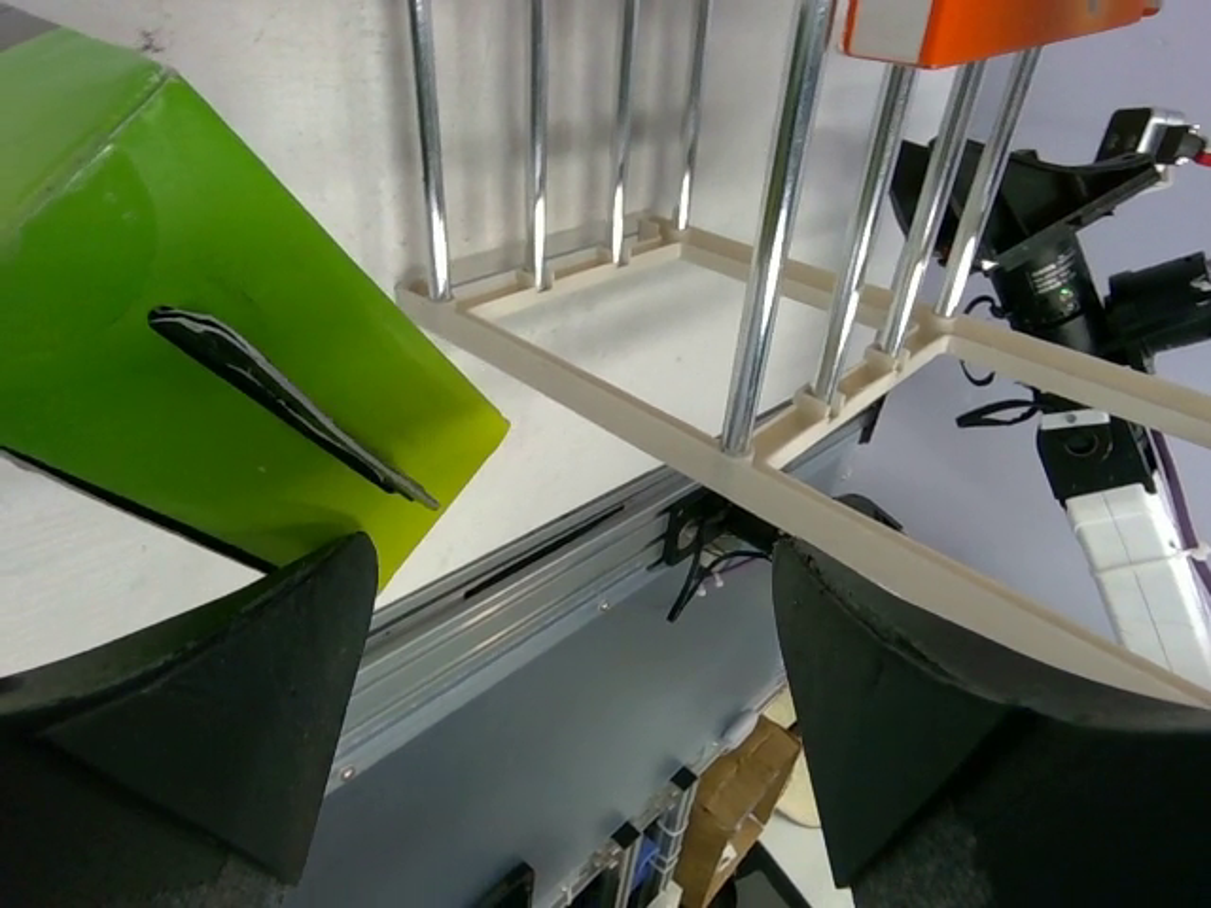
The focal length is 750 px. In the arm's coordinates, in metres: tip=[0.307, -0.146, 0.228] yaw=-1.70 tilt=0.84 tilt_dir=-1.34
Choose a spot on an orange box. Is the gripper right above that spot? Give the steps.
Orange box: pixel (922, 33)
Spot straight below the gripper: (169, 269)
Error right in the picture: about 0.113 m
Error up in the picture: about 0.083 m
Picture right, in the arm's axes = (cos(yaw), sin(yaw)) = (cos(-1.70), sin(-1.70)) = (-0.129, -0.992)
Picture up, in the arm's axes = (-sin(yaw), cos(yaw)) = (0.992, -0.129)
Move = error right * picture right + error up * picture up = 0.113 * (-0.129, -0.992) + 0.083 * (0.992, -0.129) = (0.068, -0.123) m
Goal = tip + move = (0.307, -0.146) + (0.068, -0.123) = (0.375, -0.269) m
Distance to move = sqrt(0.068^2 + (-0.123)^2) = 0.141 m
Lined up (within 0.02 m)? 0.141 >= 0.02, so no
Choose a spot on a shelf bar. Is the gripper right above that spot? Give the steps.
Shelf bar: pixel (776, 212)
Spot straight below the gripper: (169, 269)
Error right in the picture: about 0.105 m
Error up in the picture: about 0.039 m
Picture right, in the arm's axes = (cos(yaw), sin(yaw)) = (cos(-1.70), sin(-1.70)) = (-0.129, -0.992)
Picture up, in the arm's axes = (-sin(yaw), cos(yaw)) = (0.992, -0.129)
Move = error right * picture right + error up * picture up = 0.105 * (-0.129, -0.992) + 0.039 * (0.992, -0.129) = (0.025, -0.109) m
Goal = tip + move = (0.307, -0.146) + (0.025, -0.109) = (0.332, -0.255) m
Distance to move = sqrt(0.025^2 + (-0.109)^2) = 0.112 m
Lined up (within 0.02 m)? 0.112 >= 0.02, so no
